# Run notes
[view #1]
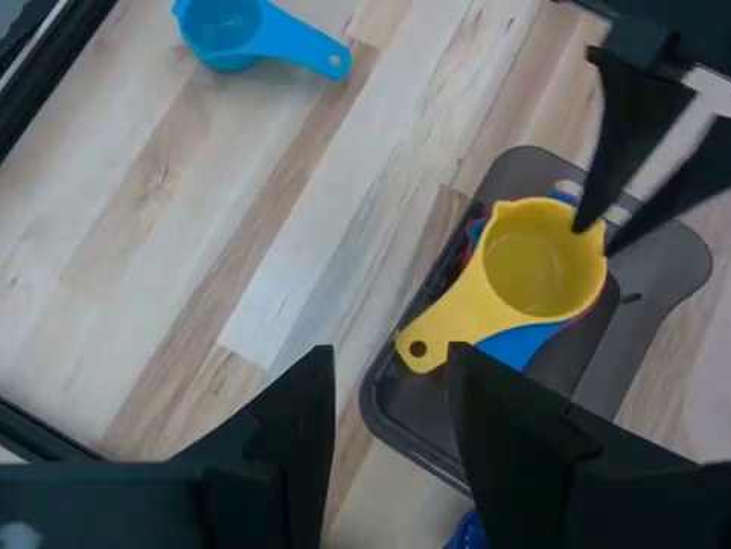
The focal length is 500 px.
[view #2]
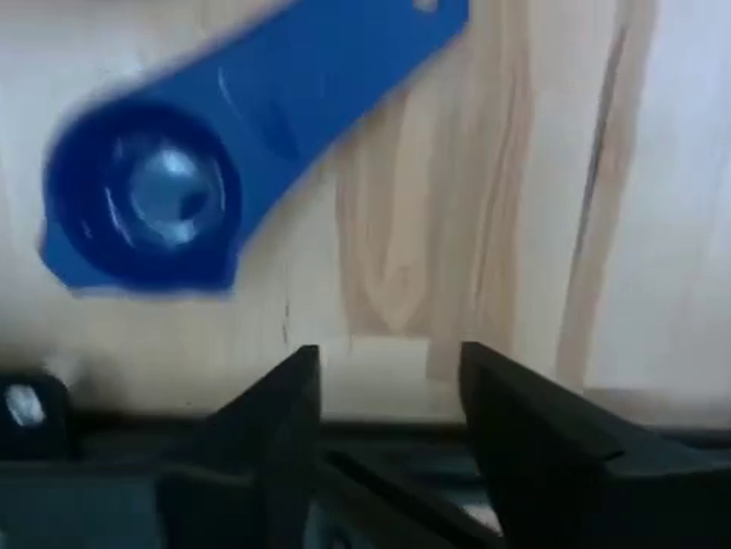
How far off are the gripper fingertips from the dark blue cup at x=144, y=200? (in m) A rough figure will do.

0.08

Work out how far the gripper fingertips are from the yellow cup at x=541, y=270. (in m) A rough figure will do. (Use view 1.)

0.27

